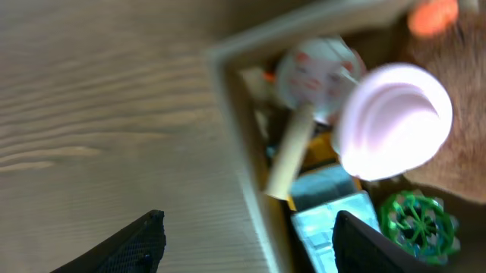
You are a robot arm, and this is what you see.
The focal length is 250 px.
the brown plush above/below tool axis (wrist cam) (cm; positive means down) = -5
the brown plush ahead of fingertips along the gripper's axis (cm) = 7
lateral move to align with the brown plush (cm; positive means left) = -11
